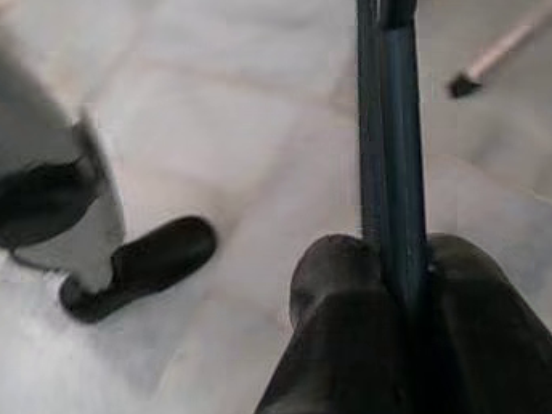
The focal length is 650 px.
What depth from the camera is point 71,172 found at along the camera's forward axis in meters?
0.431

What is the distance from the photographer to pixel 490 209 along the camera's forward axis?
29.77 inches

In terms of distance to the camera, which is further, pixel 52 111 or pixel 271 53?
pixel 271 53

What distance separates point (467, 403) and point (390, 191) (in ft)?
0.104

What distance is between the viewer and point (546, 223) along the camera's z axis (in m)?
0.748

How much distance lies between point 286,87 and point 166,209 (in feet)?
0.712

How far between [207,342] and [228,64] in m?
0.361

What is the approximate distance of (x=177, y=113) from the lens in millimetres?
849

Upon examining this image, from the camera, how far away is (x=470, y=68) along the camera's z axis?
78.7 centimetres

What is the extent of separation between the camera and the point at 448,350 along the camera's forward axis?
65 millimetres

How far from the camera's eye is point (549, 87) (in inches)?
31.77

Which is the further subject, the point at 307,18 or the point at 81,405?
the point at 307,18

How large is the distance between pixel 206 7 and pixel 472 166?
1.362 ft

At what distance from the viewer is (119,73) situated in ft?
2.893

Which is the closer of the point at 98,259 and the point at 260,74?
the point at 98,259

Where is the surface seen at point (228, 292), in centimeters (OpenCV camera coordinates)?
(-5.2, 9.9, 74.7)

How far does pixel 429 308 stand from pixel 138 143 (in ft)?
2.603

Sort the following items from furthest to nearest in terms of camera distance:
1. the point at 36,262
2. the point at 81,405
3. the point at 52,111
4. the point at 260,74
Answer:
the point at 260,74 → the point at 81,405 → the point at 36,262 → the point at 52,111

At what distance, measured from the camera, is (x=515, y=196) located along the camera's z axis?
76.2 centimetres

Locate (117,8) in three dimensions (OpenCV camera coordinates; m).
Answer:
(-0.212, -0.268, 0.916)

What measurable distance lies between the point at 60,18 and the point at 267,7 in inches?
11.19

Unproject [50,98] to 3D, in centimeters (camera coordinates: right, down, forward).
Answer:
(-13.5, -6.5, 40.8)

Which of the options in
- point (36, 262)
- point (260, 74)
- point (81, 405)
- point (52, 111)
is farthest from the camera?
point (260, 74)
